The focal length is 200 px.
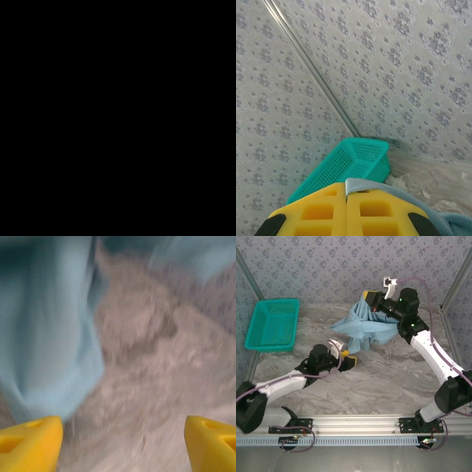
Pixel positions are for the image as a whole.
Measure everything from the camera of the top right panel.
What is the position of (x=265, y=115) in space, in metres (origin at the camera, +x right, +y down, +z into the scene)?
(-0.311, -0.011, 0.677)

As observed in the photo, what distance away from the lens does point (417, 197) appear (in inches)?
22.07

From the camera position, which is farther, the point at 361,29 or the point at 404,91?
the point at 404,91

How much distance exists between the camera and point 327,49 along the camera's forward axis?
0.654 meters

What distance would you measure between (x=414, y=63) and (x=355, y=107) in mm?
352

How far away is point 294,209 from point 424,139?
0.614 m

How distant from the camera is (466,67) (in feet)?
1.301

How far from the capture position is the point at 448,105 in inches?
19.05

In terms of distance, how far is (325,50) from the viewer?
0.662 metres

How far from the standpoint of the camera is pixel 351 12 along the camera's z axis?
489 millimetres

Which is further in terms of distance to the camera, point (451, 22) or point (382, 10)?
point (382, 10)

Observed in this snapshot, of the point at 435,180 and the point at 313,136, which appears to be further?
the point at 313,136

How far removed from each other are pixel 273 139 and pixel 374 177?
0.377 meters

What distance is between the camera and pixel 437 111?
1.705 ft

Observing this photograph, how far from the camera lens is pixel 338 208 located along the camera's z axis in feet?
0.221

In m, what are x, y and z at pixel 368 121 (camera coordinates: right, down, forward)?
(0.055, 0.014, 0.786)

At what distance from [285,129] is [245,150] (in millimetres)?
149
